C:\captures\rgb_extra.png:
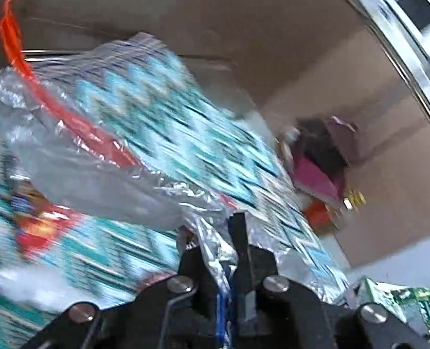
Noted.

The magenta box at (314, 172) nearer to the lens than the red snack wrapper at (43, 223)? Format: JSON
{"result": false}
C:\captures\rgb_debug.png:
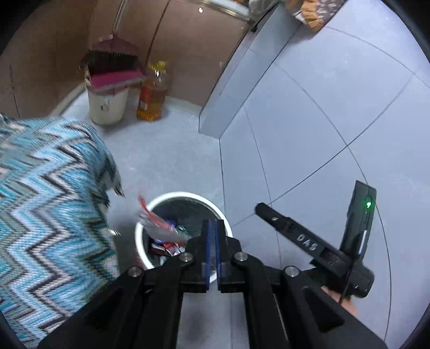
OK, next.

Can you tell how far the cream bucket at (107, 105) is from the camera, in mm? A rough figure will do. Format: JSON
{"result_mm": 618}
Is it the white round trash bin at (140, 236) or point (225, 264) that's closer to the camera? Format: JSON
{"result": "point (225, 264)"}
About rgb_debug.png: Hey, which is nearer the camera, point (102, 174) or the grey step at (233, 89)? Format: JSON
{"result": "point (102, 174)"}
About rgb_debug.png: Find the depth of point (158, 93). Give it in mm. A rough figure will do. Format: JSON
{"result_mm": 746}
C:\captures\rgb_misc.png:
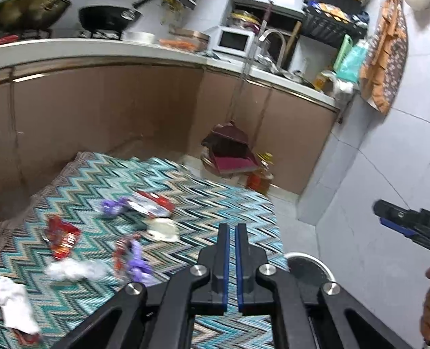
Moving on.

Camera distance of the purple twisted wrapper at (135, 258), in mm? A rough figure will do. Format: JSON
{"result_mm": 301}
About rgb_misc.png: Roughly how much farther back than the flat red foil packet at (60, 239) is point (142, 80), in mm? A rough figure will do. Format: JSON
{"result_mm": 423}
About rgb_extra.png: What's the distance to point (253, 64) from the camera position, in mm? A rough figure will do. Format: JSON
{"result_mm": 873}
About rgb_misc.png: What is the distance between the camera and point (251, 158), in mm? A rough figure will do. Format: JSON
{"result_mm": 1219}
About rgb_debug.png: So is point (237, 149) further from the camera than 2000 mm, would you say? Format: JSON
{"result": false}
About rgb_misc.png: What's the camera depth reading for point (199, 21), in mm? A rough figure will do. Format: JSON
{"result_mm": 1542}
